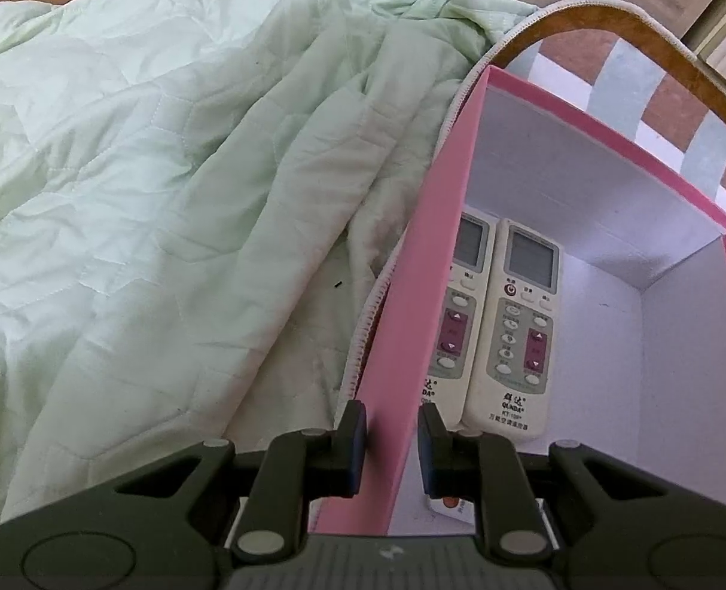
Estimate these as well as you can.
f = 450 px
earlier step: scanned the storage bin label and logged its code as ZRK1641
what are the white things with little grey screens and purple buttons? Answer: they're air conditioner remote controls.
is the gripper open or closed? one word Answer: open
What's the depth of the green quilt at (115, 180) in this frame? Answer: ~25.3 cm
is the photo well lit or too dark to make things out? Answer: well lit
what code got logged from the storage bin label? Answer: the logged code was ZRK1641.
